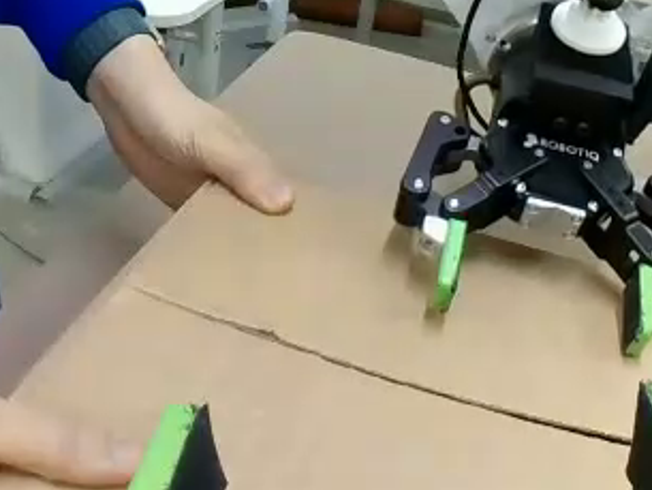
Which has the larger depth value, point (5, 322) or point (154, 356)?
Point (5, 322), it's more distant.

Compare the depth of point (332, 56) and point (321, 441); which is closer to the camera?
Point (321, 441) is in front.

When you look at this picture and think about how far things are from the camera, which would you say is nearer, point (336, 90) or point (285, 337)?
Point (285, 337) is closer.

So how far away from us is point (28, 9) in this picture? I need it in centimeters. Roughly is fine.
It's 41 centimeters away.

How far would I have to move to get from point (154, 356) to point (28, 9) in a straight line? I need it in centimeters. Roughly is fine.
About 23 centimeters.

